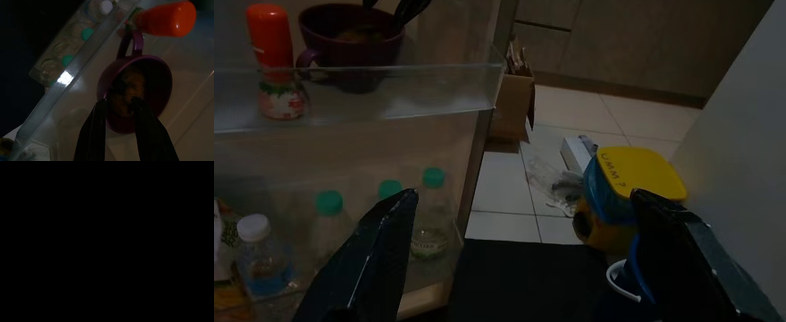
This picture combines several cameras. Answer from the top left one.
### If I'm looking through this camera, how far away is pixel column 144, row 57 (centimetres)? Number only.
12.9

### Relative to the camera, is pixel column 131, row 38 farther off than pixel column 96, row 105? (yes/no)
Yes

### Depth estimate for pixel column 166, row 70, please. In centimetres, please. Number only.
15.2

